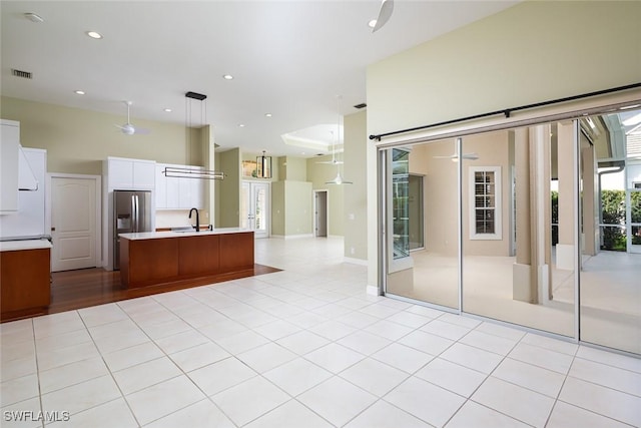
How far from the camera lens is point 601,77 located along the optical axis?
2.82 m

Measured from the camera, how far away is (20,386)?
7.68 feet

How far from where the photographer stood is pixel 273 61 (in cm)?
455

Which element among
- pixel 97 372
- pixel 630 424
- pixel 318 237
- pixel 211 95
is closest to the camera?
pixel 630 424

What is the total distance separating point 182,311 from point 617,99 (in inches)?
202

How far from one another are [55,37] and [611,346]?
275 inches

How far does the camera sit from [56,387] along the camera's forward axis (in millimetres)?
2330

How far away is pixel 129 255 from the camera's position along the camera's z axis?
510cm

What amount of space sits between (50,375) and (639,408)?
4307mm

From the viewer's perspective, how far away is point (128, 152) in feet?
23.5

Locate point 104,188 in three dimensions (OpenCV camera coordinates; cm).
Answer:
(-468, -54, 673)

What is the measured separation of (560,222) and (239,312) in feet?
12.8

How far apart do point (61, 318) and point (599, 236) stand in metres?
6.28

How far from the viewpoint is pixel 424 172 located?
179 inches

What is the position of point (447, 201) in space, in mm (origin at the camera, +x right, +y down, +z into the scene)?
(1845, -175, 4523)

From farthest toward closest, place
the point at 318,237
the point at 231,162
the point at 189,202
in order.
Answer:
1. the point at 318,237
2. the point at 231,162
3. the point at 189,202

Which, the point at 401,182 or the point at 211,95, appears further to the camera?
the point at 211,95

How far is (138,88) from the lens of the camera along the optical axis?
555 centimetres

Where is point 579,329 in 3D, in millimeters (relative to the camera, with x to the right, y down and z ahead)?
(2528, 1125, 3033)

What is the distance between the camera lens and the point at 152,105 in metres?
6.46

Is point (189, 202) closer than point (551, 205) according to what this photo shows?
No

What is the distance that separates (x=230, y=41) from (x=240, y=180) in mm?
7298

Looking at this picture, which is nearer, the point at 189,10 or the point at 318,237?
the point at 189,10
